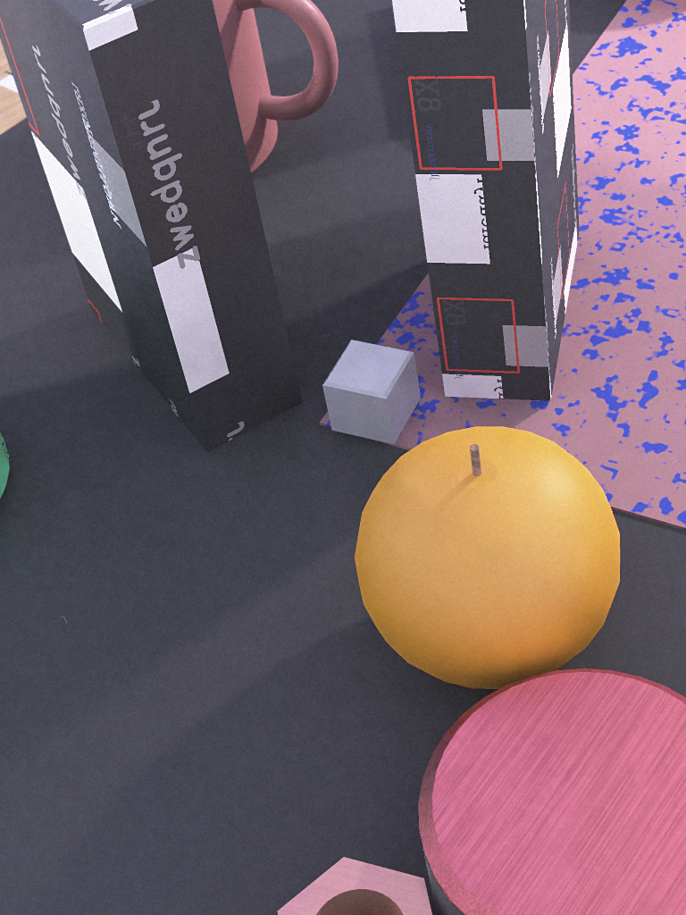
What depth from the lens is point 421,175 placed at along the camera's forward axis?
0.48 meters

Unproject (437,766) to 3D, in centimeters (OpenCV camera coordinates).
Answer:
(2.5, 8.0, 41.0)

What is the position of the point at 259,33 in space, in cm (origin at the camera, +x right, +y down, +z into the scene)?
(-3.9, -20.0, 74.4)

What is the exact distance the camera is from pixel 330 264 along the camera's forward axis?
2.022 ft

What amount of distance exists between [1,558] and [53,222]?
0.19 meters

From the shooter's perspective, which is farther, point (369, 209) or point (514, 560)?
point (369, 209)

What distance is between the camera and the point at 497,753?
1.343 feet

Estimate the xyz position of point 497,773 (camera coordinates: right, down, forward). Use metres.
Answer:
(0.040, 0.081, 0.405)

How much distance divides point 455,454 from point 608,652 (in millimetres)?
82

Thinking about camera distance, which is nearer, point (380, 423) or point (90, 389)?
point (380, 423)

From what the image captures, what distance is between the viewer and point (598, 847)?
387mm

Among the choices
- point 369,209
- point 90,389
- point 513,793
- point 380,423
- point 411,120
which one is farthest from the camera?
point 369,209

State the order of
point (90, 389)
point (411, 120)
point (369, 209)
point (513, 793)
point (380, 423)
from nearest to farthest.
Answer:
point (513, 793) < point (411, 120) < point (380, 423) < point (90, 389) < point (369, 209)

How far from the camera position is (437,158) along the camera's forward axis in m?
0.48

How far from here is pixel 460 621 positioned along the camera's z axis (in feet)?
1.39

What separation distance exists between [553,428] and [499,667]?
0.13 meters

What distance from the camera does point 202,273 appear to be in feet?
1.65

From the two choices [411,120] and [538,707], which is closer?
[538,707]

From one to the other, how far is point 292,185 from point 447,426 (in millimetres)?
163

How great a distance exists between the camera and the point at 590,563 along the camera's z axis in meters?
0.43

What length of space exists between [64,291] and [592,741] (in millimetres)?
314

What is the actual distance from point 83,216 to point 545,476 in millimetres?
207

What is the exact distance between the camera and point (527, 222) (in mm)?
489
